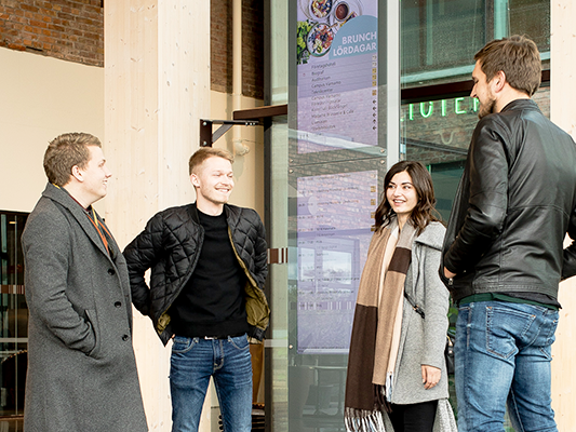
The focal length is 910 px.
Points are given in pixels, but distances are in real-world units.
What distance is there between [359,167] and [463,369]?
8.72 feet

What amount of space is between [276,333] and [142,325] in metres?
1.38

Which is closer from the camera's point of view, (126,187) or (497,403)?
(497,403)

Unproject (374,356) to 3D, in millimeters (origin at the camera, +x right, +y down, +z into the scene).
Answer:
(373, 609, 3915)

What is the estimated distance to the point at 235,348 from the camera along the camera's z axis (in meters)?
4.01

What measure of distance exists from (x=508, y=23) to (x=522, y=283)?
3.22 meters

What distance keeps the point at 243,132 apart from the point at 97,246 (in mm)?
7578

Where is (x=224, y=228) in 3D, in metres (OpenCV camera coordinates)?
(-0.28, 0.06, 4.07)

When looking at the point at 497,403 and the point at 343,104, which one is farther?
the point at 343,104

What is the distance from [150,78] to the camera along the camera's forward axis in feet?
18.9

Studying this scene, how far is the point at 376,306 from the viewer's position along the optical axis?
13.0 feet

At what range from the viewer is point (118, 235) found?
5.79 metres

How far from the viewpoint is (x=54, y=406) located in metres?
3.23

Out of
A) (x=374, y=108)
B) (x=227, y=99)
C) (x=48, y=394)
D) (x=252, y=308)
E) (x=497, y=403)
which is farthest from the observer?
(x=227, y=99)

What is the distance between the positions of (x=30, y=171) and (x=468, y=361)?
9189mm

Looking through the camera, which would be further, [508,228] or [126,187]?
[126,187]

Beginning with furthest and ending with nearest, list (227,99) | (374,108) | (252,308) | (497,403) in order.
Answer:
(227,99) → (374,108) → (252,308) → (497,403)

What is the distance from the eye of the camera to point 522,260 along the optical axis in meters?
2.72

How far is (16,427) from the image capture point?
32.4 ft

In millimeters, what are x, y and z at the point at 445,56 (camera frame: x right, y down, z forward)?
(1001, -1011, 5730)

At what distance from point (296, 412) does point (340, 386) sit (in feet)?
1.28

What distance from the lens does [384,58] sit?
17.3 feet

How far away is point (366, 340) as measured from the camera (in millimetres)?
3957
